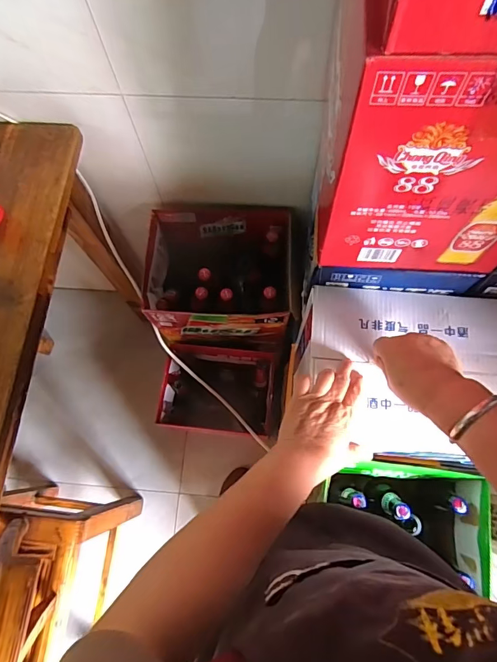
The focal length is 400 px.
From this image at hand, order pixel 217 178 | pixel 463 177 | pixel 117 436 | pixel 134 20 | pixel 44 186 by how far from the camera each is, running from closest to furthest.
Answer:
pixel 463 177 → pixel 134 20 → pixel 44 186 → pixel 217 178 → pixel 117 436

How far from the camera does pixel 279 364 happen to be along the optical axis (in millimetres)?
1037

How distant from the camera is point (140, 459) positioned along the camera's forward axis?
1210mm

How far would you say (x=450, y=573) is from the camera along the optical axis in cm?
59.0

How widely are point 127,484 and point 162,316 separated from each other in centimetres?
63.1

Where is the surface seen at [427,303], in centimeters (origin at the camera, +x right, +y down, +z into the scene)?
(24.2, -3.8, 54.7)

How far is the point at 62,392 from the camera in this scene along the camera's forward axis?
1235 mm

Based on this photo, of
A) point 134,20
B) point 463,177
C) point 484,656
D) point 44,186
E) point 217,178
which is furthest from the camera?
point 217,178

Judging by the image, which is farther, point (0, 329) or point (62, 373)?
point (62, 373)

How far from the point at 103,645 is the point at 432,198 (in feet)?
1.420

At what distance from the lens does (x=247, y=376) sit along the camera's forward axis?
1226mm

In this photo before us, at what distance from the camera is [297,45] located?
0.588 m

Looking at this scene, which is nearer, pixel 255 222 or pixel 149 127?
pixel 149 127

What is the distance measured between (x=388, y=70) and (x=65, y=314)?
48.45 inches

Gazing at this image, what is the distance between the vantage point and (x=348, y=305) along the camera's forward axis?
1.807 ft

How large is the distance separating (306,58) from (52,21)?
34.8 centimetres

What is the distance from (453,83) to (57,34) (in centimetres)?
53.9

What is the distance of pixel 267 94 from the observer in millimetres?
632

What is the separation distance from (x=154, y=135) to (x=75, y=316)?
762 millimetres

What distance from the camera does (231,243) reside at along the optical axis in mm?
893

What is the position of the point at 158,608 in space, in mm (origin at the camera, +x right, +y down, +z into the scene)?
(-66, 201, 293)

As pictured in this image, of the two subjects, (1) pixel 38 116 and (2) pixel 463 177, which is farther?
(1) pixel 38 116

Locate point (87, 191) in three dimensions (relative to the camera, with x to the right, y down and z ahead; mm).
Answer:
(-311, -271, 781)
